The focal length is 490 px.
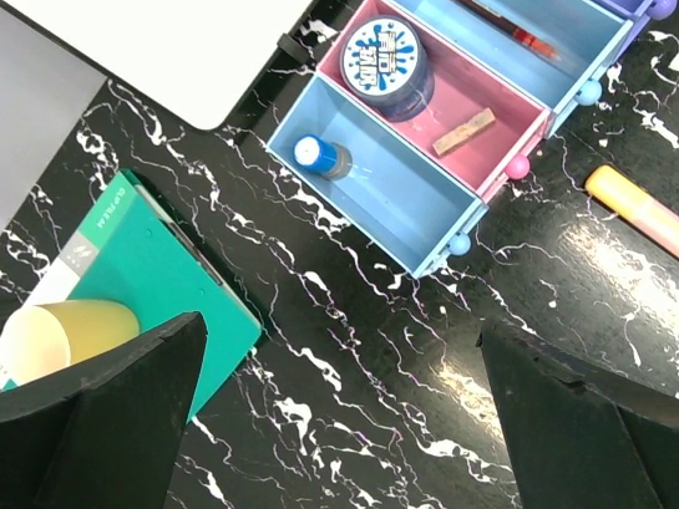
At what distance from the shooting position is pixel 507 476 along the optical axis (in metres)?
0.405

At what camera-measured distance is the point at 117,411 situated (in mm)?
94

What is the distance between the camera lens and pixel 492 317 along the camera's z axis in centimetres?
41.1

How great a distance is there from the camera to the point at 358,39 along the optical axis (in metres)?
0.376

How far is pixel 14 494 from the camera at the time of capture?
6.5cm

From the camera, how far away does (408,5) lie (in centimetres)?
41.6

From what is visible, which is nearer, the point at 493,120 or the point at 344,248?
the point at 493,120

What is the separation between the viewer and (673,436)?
0.204 feet

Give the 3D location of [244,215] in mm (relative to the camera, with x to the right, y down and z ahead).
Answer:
(-95, -39, 491)

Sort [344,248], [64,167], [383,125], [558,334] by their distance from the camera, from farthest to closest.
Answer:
[64,167] > [344,248] > [558,334] > [383,125]

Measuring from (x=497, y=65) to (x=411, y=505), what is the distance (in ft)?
1.293

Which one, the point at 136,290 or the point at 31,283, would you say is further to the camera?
the point at 31,283

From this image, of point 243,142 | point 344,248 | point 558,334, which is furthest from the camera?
point 243,142

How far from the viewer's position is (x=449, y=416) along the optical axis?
42.1 cm

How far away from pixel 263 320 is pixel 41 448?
413 mm

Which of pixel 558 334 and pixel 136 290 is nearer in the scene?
pixel 558 334

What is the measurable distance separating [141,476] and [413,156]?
36.1cm

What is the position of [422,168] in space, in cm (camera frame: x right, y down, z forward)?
(7.3, -7.5, 42.1)

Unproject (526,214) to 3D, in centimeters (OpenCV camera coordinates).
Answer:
(15.7, -3.4, 40.4)

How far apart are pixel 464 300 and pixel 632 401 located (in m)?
0.345

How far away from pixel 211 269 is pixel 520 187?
0.993ft

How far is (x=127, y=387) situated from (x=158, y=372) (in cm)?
1.6

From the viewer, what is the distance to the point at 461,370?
41.9cm
